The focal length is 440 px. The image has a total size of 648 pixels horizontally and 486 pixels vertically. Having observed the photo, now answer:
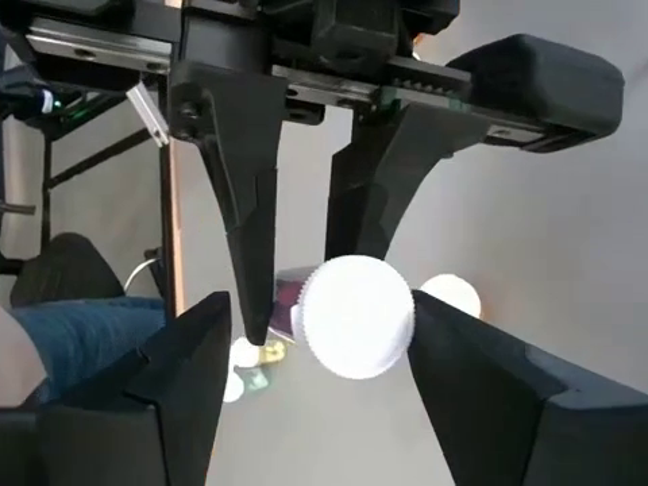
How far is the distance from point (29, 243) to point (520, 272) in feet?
7.851

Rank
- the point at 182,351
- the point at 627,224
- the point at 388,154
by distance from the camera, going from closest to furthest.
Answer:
the point at 182,351 → the point at 388,154 → the point at 627,224

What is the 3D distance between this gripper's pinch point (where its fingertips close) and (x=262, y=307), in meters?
0.025

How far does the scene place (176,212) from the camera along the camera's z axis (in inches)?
22.24

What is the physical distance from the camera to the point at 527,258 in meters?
0.373

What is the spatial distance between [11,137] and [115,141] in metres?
0.694

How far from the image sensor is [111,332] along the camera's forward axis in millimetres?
554

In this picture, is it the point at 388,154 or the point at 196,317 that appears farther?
the point at 388,154

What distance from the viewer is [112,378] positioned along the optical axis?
6.2 cm

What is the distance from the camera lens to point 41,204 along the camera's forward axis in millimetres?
2190

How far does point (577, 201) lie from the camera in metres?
0.365

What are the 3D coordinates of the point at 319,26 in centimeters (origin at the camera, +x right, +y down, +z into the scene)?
(-0.1, -5.8, 11.7)

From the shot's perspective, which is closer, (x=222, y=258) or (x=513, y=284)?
(x=513, y=284)

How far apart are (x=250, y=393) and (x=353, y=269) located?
40.7cm

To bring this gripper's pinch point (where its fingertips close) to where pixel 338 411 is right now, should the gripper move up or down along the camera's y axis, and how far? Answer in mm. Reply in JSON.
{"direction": "down", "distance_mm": 140}

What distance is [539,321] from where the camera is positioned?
360 mm

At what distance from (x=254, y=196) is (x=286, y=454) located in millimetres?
381

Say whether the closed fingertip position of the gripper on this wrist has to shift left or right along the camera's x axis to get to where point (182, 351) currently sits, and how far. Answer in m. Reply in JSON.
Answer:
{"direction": "left", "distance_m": 0.024}

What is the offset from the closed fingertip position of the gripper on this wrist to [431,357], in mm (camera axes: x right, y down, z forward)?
(22, 5, -16)

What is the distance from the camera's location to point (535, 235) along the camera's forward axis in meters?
0.374

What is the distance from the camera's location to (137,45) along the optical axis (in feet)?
0.387

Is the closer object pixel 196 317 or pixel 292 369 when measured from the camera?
pixel 196 317

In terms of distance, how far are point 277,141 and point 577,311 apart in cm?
31.8

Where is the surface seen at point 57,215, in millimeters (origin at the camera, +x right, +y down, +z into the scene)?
(-1290, -134, 2011)

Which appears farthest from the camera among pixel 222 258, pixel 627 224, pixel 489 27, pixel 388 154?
pixel 222 258

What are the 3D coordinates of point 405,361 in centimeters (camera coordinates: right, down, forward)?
(7.1, 10.5, 39.9)

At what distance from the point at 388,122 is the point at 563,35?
0.349 metres
